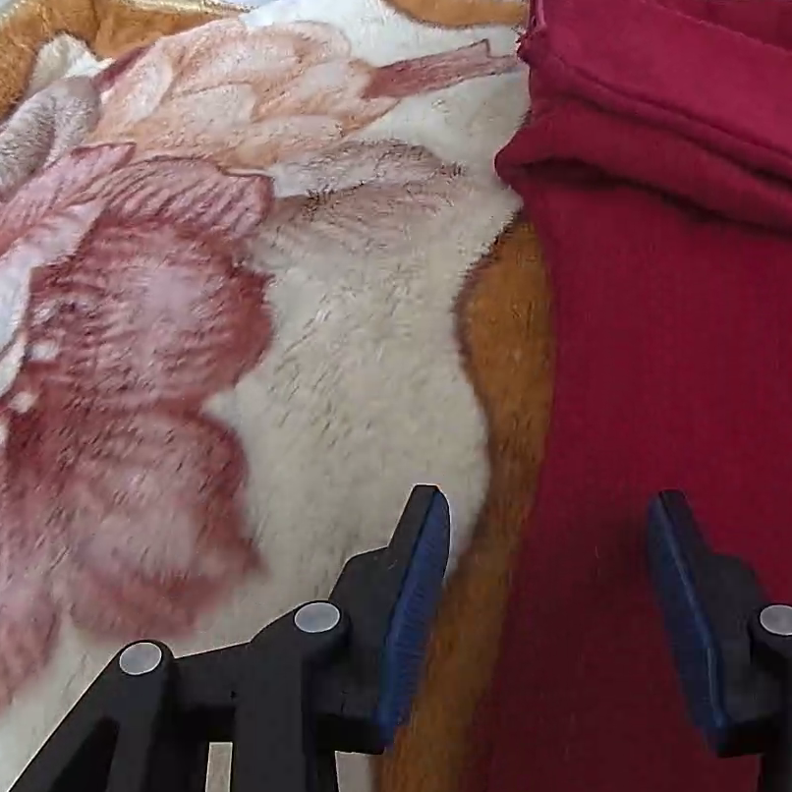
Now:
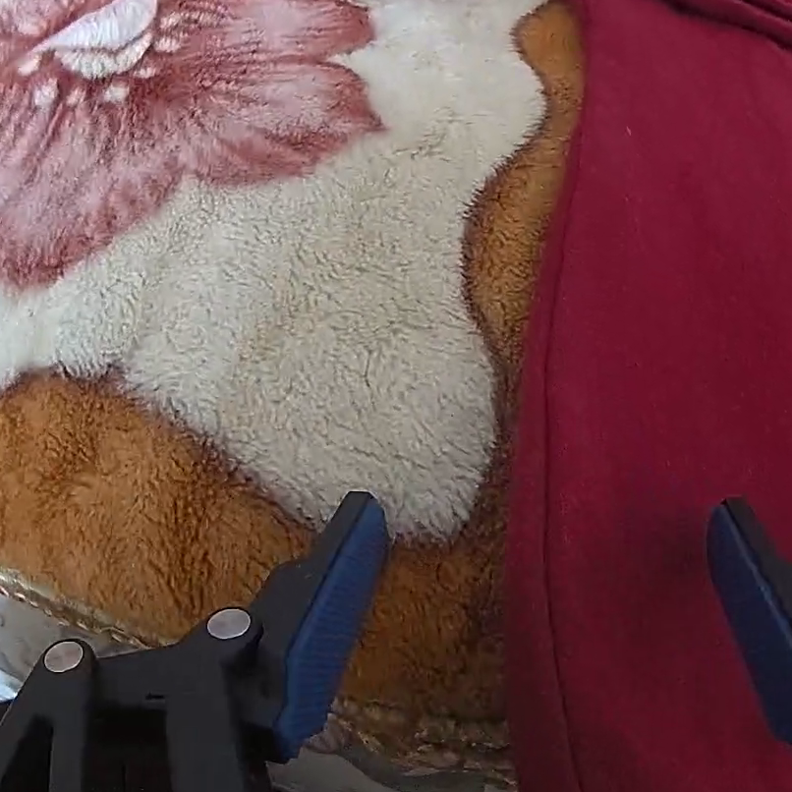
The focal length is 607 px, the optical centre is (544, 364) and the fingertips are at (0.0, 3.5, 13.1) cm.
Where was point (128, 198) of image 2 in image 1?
[15, 644]
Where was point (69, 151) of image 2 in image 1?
out of view
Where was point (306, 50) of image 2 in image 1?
[180, 386]
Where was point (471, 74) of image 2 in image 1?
[387, 419]
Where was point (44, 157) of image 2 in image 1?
out of view
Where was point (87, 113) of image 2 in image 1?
out of view
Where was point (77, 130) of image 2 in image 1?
out of view
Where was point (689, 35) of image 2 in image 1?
[705, 271]
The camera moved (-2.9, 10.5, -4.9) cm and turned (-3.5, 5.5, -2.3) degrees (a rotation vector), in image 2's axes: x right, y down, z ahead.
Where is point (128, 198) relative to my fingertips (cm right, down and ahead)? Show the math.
Match in image 1: (15, 644)
Lens distortion: too large to triangulate
Depth by eye ≈ 13.7 cm
Right of the camera ≈ -11.8 cm
Down from the camera ≈ -4.7 cm
From the fingertips = (right, down, depth) − fingertips = (-11.8, -4.7, 13.7) − (0.0, 3.5, 13.1) = (-11.8, -8.2, 0.6) cm
Would the fingertips close on that exact spot? no
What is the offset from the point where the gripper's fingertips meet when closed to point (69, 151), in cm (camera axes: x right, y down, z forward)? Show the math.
Match in image 1: out of view, so can't triangulate
Depth by eye ≈ 14.0 cm
Right of the camera ≈ -15.2 cm
Down from the camera ≈ -6.8 cm
From the fingertips = (right, down, depth) − fingertips = (-15.2, -6.8, 14.0) − (0.0, 3.5, 13.1) = (-15.2, -10.3, 0.9) cm
Would the fingertips close on that exact spot? no
